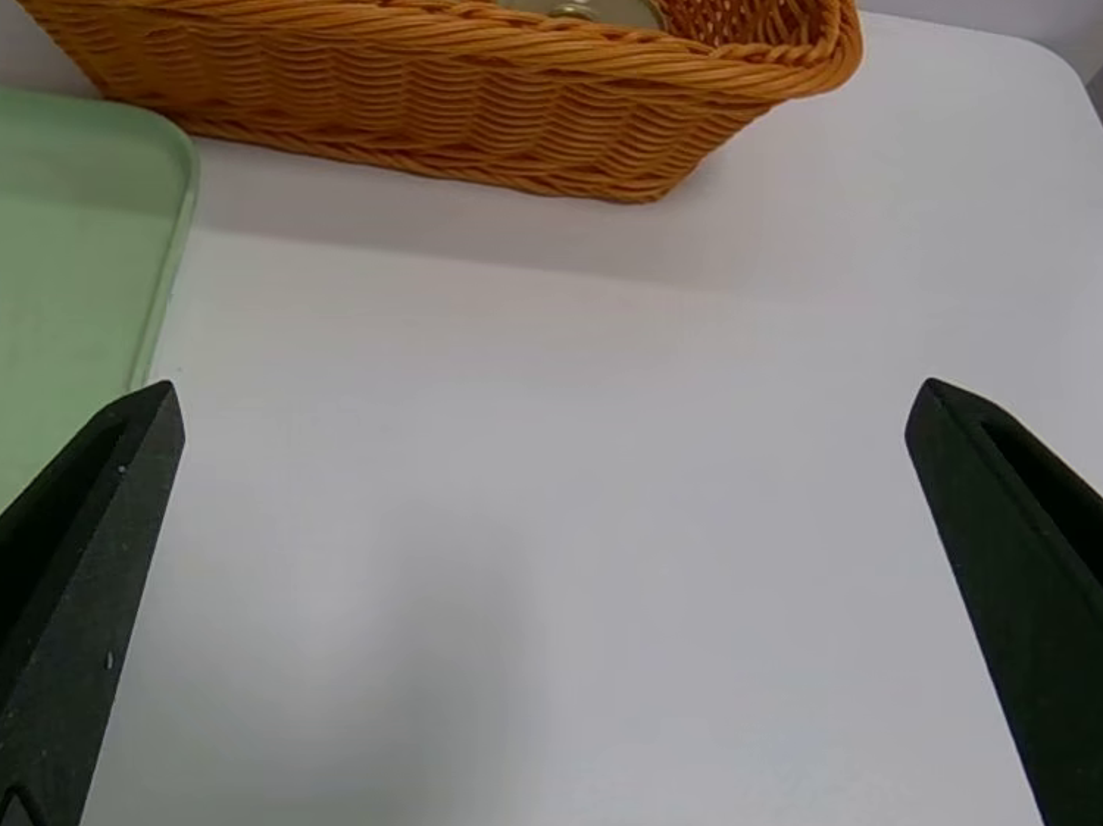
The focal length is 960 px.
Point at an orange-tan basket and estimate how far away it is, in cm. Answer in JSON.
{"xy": [206, 15], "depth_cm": 27.8}
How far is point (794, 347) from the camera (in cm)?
35.1
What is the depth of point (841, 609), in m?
0.291
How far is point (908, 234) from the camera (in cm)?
39.7
